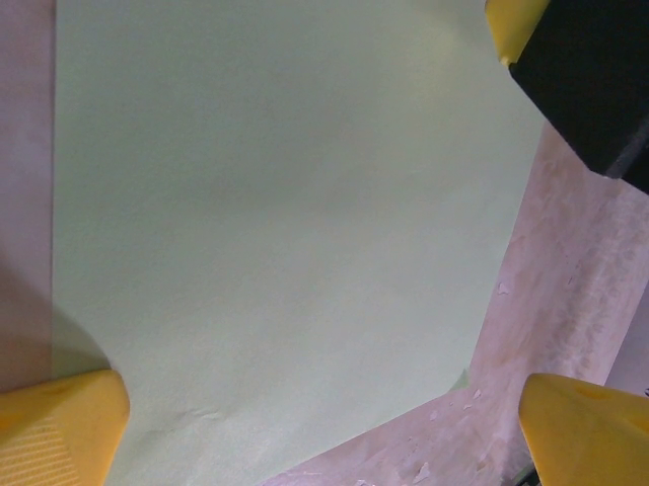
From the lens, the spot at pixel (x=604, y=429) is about 7 cm away.
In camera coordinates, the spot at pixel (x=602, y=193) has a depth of 28 cm.
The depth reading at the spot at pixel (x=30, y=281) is 8 cm.
